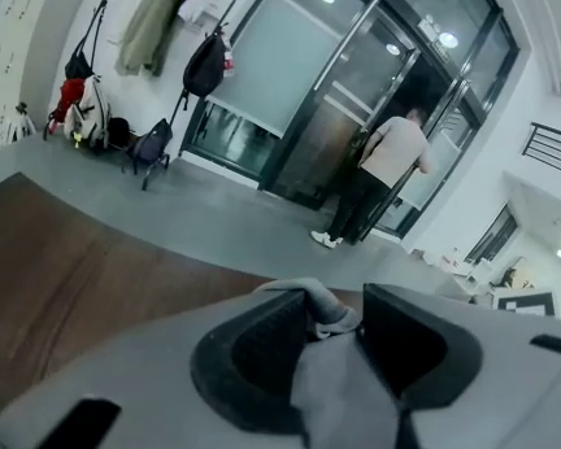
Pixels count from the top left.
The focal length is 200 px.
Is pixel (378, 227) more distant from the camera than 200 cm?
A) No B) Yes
B
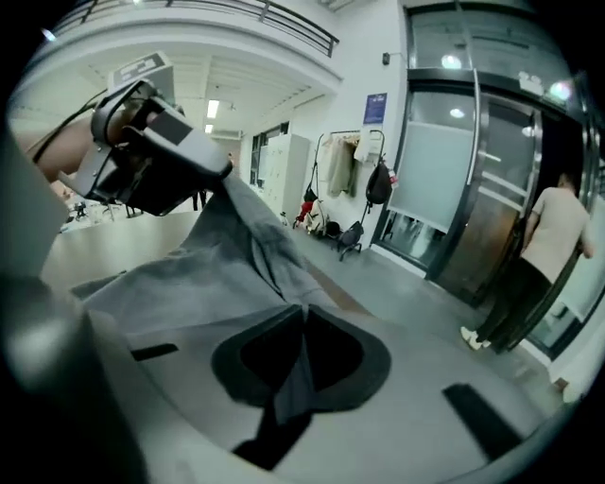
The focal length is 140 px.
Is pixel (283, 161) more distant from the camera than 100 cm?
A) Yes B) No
A
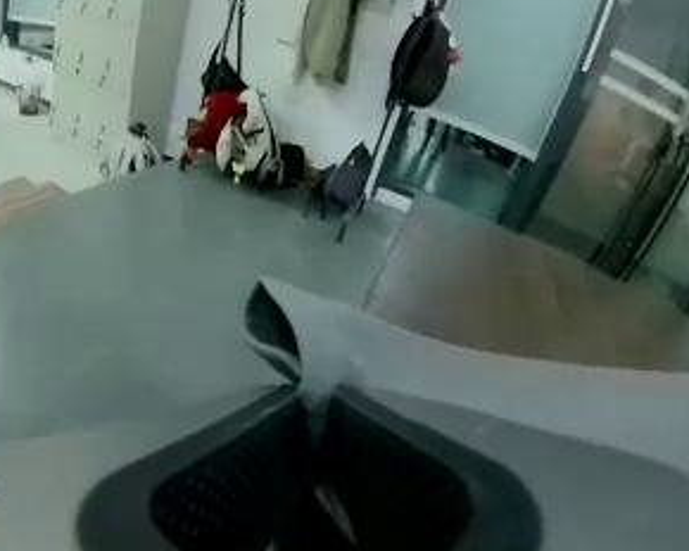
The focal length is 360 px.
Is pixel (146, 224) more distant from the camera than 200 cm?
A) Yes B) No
B
